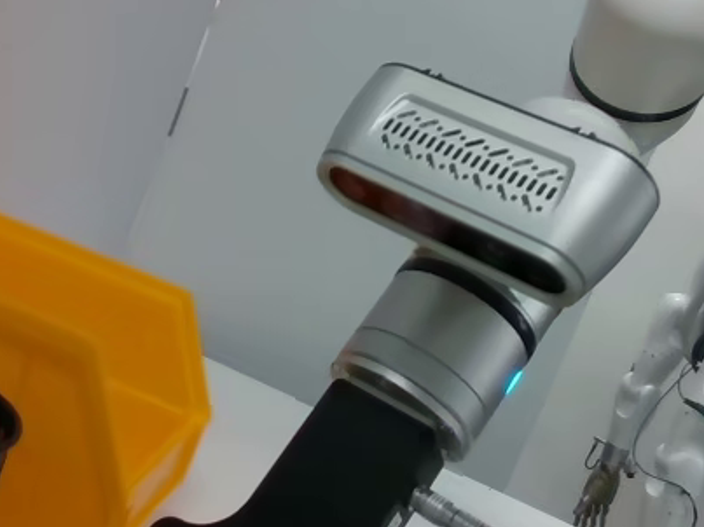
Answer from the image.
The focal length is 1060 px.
Give me the direct distance from point <628, 522> to point <577, 384>.
A: 653 mm
B: 174 mm
C: 90 mm
D: 337 mm
A
Estimate depth: point <327, 311>.
A: 458 mm
B: 1376 mm
C: 661 mm
D: 953 mm
D
Report the depth value at point <58, 239>.
A: 829 mm
B: 568 mm
B
Does point <243, 241> appear deeper in the image than point <640, 353>?
A: Yes
B: No
B
Depth to point <628, 522>, please.
A: 1453 mm
B: 3109 mm
C: 2125 mm
D: 993 mm
C
please estimate depth for point <577, 384>
A: 2745 mm
B: 5280 mm
C: 1427 mm
A
How far does point <432, 61> lie from the point of view of this shot?
A: 506 mm
B: 913 mm
B
How far apart, point to point, are point <432, 61> and point <640, 353>?
A: 1108 mm
B: 1683 mm
B
